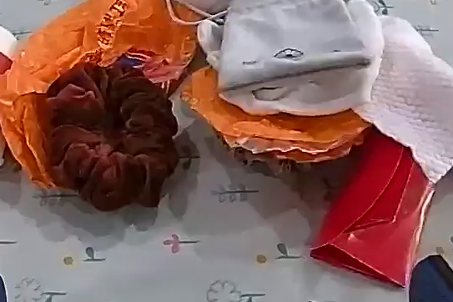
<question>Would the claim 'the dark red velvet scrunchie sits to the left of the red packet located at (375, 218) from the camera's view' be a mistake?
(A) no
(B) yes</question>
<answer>A</answer>
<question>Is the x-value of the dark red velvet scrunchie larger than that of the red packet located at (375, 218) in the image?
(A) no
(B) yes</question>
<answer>A</answer>
